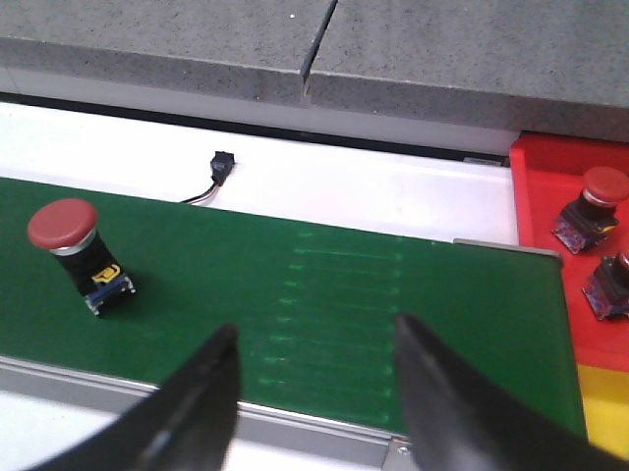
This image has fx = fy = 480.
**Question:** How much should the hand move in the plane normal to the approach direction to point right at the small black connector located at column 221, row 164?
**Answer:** left: 10.1 centimeters; down: 5.0 centimeters

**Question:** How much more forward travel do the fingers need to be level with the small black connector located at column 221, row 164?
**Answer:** 40.4 centimeters

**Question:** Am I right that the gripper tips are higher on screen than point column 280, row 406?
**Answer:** yes

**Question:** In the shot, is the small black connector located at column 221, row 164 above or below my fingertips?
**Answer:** above

